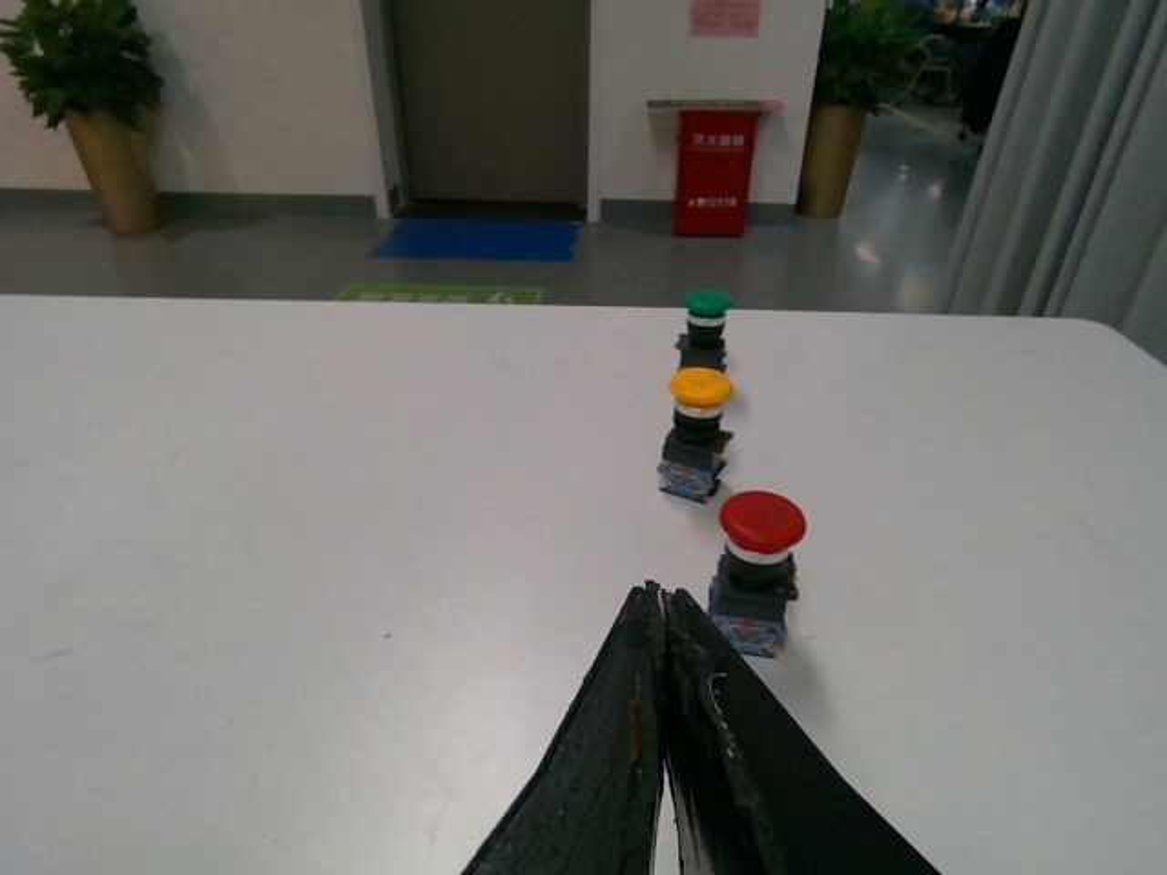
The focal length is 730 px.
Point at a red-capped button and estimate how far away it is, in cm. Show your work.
Location: (759, 520)
Edge pixels: (721, 522), (805, 522)
Size in pixels = 805 - 721 = 84 px
Real size ≈ 3.7 cm
Depth = focal length · real size / size in pixels = 730 · 3.7 / 84 = 32.2 cm
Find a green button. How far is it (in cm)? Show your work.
Location: (706, 301)
Edge pixels: (684, 303), (732, 303)
Size in pixels = 732 - 684 = 48 px
Real size ≈ 3.6 cm
Depth = focal length · real size / size in pixels = 730 · 3.6 / 48 = 54.8 cm
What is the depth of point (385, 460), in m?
0.500
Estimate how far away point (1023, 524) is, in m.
0.442
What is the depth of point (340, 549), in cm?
42.2
